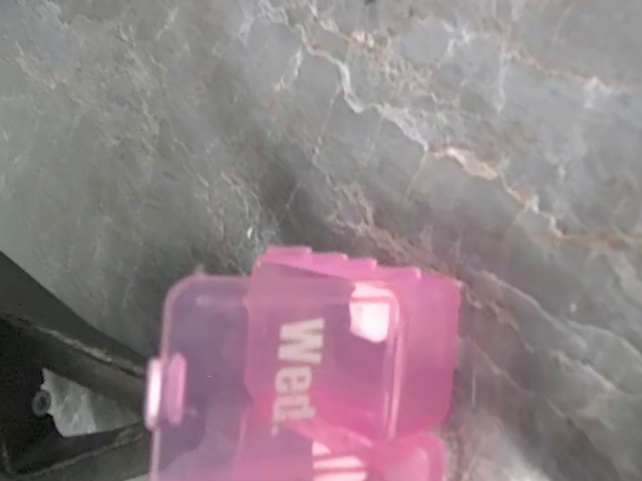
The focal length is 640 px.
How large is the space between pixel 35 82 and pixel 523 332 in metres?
0.206

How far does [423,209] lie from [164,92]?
3.81 inches

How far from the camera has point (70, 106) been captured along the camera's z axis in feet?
0.755

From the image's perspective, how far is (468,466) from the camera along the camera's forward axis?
0.399 feet

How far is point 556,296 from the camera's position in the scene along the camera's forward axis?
0.110 meters

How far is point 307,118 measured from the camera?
153 mm

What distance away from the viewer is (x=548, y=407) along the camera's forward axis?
0.365 ft

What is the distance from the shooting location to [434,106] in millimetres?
128

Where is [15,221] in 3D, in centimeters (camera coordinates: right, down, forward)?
(-11.2, -0.7, 25.6)

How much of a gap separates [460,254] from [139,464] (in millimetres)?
91

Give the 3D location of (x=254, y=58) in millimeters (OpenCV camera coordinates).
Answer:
(-16, -44, 166)

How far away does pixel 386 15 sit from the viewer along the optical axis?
13.6 cm

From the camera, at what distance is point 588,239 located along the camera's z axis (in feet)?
0.348

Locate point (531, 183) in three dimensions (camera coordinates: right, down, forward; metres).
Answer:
(0.039, -0.010, 0.113)

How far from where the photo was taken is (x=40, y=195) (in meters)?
0.243
